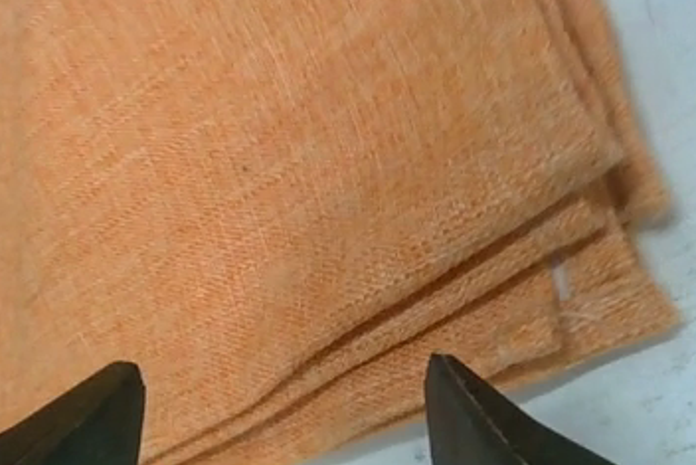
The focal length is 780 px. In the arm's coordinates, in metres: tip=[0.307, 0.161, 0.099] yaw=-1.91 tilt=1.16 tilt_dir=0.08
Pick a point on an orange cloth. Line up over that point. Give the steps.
Orange cloth: pixel (230, 92)
Going straight down, the gripper lands at: (481, 370)
Offset right in the picture ≈ -0.077 m
Offset up in the picture ≈ 0.089 m
Picture right, in the arm's axes = (cos(yaw), sin(yaw)) = (cos(-1.91), sin(-1.91)) = (-0.333, -0.943)
Picture up, in the arm's axes = (-sin(yaw), cos(yaw)) = (0.943, -0.333)
Move = offset right * picture right + offset up * picture up = -0.077 * (-0.333, -0.943) + 0.089 * (0.943, -0.333) = (0.110, 0.043) m
New position = tip + move = (0.307, 0.161) + (0.110, 0.043) = (0.417, 0.204) m
Length of the move = sqrt(0.110^2 + 0.043^2) = 0.118 m
Lined up already (within 0.02 m)? 0.118 >= 0.02, so no
